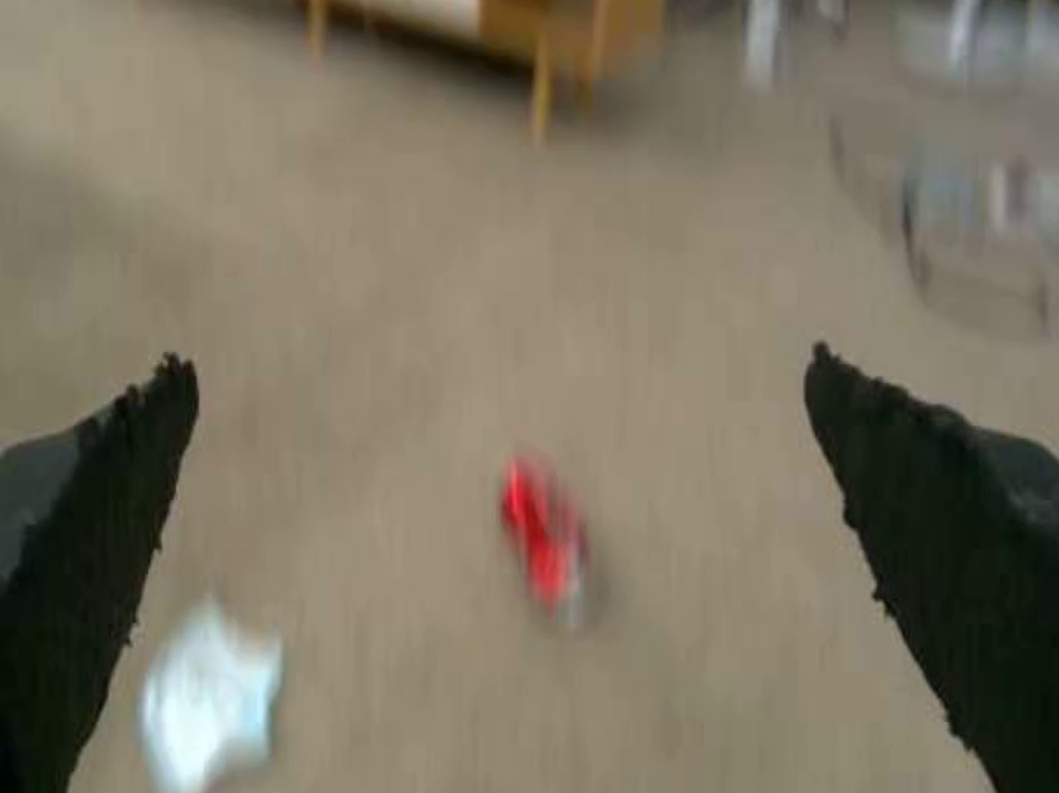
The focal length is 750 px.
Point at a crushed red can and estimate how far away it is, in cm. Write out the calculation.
Location: (545, 525)
Endpoints: (521, 553), (583, 529)
Size in the image = √((583 - 521)² + (553 - 529)²) = 66 px
Actual size ≈ 6.4 cm
Depth = focal length × actual size / size in the image = 750 × 6.4 / 66 = 72.7 cm
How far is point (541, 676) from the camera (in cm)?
65.9
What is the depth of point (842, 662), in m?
0.692
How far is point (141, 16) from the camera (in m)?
2.125
